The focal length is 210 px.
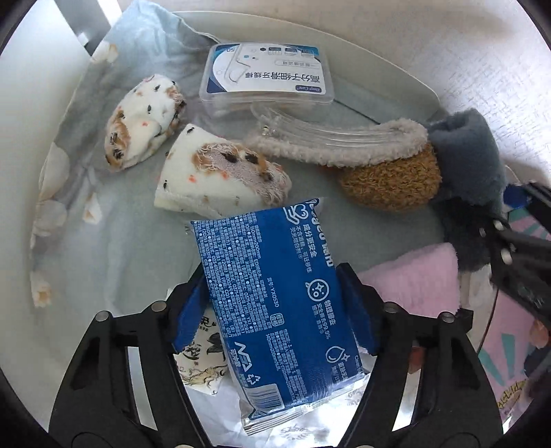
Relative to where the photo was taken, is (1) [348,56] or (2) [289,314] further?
(1) [348,56]

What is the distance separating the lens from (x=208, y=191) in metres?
0.11

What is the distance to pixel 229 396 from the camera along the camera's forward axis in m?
0.10

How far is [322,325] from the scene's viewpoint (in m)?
0.09

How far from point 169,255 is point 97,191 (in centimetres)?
9.4

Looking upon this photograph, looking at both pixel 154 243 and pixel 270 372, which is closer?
pixel 270 372

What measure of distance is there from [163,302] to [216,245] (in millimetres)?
36

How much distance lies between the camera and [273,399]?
73mm

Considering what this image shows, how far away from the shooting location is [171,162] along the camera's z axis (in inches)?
4.36

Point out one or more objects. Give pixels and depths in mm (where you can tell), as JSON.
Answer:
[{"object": "pink towel roll", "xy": [417, 283]}, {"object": "brown plush ball", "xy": [389, 183]}, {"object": "white sachet", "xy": [203, 358]}, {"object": "clear floss-pick box", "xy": [269, 72]}, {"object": "floral cloth", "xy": [114, 248], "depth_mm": 124}, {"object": "fuzzy-edged clear hair clip", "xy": [344, 145]}]

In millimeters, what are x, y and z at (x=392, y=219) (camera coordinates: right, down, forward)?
(87, -2, 137)

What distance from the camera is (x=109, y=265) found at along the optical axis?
0.12m

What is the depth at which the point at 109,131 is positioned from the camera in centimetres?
10.8

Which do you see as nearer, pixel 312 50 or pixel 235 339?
pixel 235 339

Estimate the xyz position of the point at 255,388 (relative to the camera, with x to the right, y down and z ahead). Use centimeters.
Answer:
(-0.8, 7.6, 7.4)

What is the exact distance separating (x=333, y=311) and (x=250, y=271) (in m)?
0.04

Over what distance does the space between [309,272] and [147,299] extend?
111 millimetres

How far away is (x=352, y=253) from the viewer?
13.2cm
